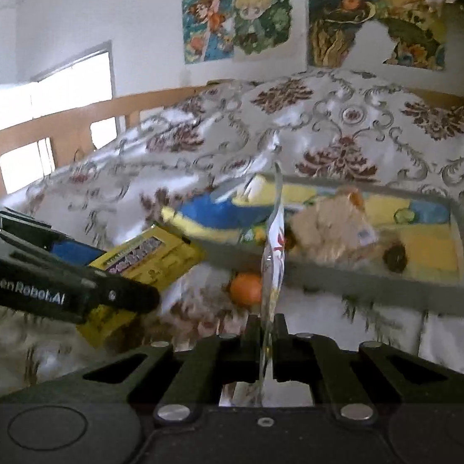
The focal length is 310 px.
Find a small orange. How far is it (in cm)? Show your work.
Position in the image: (246, 288)
Edges: (243, 307), (245, 272)
Apparent size = sqrt((245 - 243)^2 + (307 - 272)^2) = 35 px
Actual size: about 3.6 cm
Distance = focal length * actual size / apparent size = 310 * 3.6 / 35 = 31.9 cm
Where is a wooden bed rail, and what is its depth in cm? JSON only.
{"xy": [53, 126], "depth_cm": 52.9}
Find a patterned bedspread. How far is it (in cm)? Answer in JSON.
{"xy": [346, 126], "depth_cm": 65.9}
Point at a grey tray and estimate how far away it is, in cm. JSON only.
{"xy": [366, 288], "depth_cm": 27.8}
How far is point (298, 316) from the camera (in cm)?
28.5
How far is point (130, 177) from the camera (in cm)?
48.1
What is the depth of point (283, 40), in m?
1.038
